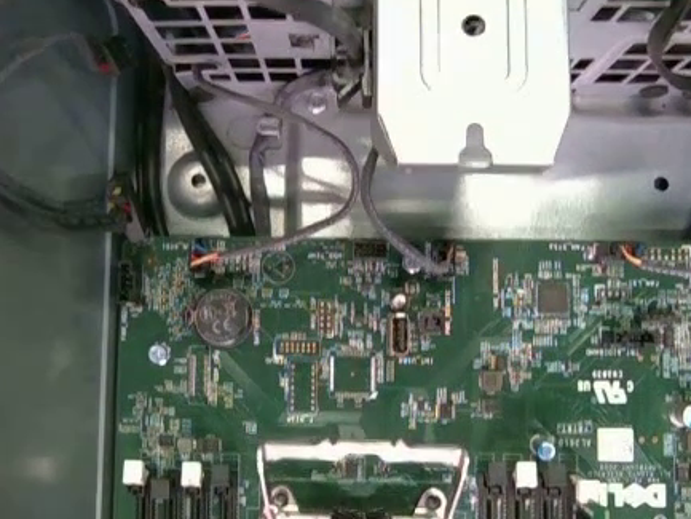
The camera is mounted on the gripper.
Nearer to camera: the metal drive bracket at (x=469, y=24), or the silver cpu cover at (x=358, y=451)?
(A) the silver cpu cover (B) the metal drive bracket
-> B
